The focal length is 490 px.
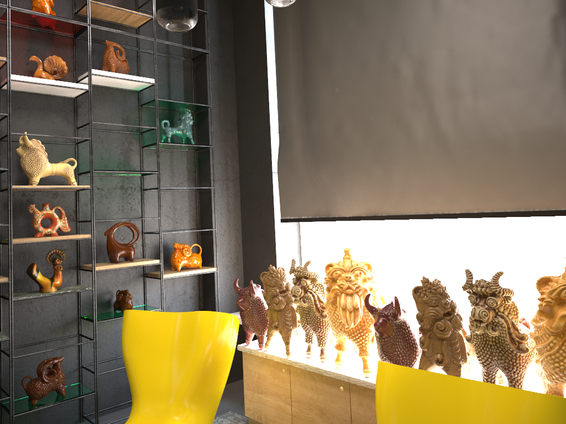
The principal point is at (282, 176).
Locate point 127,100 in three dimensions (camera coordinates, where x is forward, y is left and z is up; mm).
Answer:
(3812, 1209, 592)

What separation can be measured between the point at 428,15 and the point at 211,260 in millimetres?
2473

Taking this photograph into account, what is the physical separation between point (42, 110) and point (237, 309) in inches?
85.4

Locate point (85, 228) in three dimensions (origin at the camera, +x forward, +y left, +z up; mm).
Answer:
(3511, 1419, -375)

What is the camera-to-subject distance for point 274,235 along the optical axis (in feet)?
12.8

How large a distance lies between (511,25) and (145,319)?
98.2 inches

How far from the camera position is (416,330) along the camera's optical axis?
127 inches

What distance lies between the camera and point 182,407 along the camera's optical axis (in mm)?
2424

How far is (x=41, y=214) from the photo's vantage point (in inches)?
125

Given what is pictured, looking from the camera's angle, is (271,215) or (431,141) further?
(271,215)

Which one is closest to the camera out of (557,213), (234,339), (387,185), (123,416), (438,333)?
(438,333)

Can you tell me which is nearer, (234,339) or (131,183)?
(234,339)

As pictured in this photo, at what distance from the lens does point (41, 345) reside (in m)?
3.25

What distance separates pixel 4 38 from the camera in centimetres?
326

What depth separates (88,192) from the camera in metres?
3.55

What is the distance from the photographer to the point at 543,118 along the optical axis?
7.99 feet

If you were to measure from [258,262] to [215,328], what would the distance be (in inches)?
61.0

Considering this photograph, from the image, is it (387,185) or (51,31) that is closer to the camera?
(387,185)

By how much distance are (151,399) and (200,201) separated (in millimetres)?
1920

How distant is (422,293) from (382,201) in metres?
1.03

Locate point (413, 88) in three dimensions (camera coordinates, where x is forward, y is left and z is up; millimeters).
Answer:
(2995, -797, 540)

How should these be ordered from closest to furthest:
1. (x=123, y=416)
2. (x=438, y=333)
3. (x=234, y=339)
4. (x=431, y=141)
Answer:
1. (x=438, y=333)
2. (x=234, y=339)
3. (x=431, y=141)
4. (x=123, y=416)

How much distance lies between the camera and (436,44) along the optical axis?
9.45 feet
